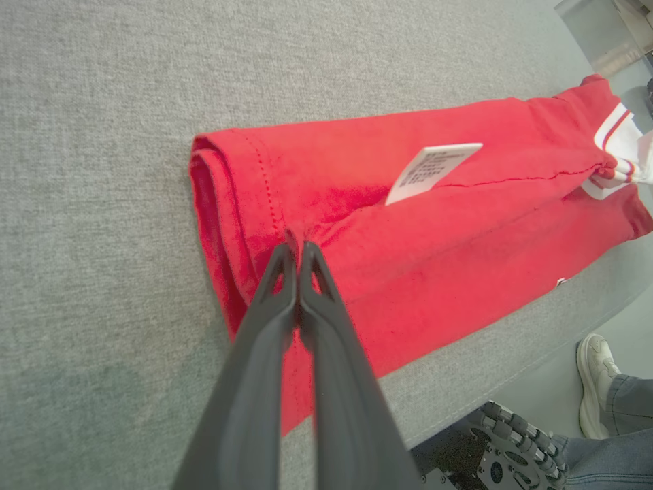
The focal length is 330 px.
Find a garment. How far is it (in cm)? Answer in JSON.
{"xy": [429, 225], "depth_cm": 14.7}
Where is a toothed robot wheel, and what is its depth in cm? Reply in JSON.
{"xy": [504, 450], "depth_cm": 41.6}
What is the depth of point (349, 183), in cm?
14.6
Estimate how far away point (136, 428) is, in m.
0.110
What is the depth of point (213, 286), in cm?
12.5
